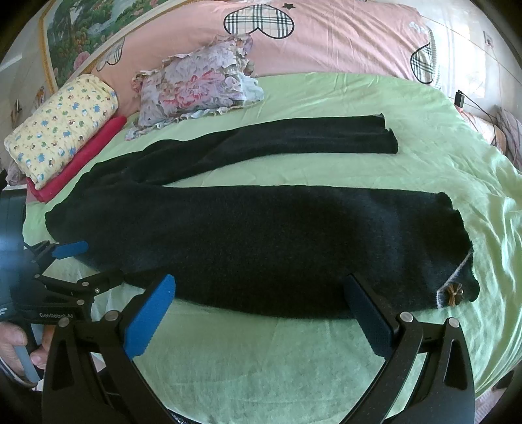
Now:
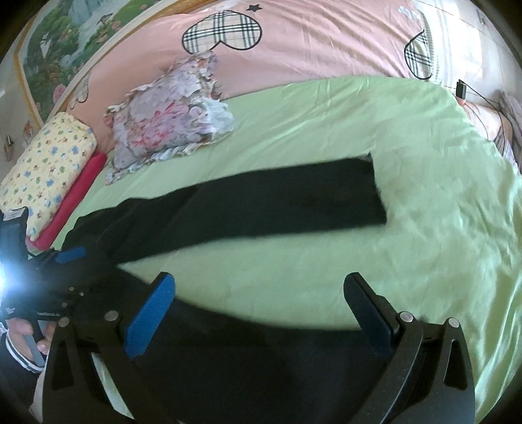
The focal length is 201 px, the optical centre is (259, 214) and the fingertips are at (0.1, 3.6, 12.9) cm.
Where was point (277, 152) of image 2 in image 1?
[305, 114]
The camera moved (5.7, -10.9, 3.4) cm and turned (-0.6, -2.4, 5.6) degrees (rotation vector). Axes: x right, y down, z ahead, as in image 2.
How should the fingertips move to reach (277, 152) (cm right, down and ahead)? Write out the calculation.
Same point in image 1: (305, 114)
Lens distortion: too large to triangulate
Depth ≈ 30.5 cm
Right of the camera ≈ 2.8 cm
Down from the camera ≈ -9.8 cm
From the fingertips = (right, down, depth) - fingertips = (2.8, -9.8, 30.5) - (0.1, 3.6, 12.9) = (2.7, -13.4, 17.6) cm
Between the fingers? no
